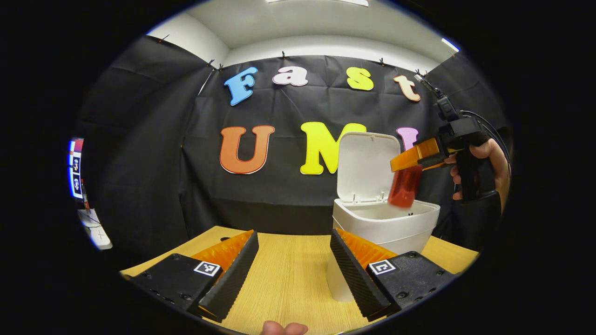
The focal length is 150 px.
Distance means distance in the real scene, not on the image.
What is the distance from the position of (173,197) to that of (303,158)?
71.6 centimetres

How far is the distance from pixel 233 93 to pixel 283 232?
3.099ft

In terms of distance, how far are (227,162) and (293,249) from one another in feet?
1.796

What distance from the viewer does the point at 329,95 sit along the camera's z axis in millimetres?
714

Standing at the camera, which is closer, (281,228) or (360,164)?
(360,164)

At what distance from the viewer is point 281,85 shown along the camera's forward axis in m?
0.738

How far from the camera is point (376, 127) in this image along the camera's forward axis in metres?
0.685

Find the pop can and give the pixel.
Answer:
(405, 186)

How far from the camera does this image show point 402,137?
64.1cm

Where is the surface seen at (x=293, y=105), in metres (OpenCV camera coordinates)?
(-0.020, -0.399, 0.721)

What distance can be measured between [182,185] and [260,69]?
3.106 feet

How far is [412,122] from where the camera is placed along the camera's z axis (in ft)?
2.156

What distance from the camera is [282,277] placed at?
12.30 inches

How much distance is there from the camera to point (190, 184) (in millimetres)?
640

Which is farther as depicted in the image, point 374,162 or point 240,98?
point 240,98

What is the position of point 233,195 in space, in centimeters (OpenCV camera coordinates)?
(-30.3, 12.9, 66.4)

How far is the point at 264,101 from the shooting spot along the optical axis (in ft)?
2.402
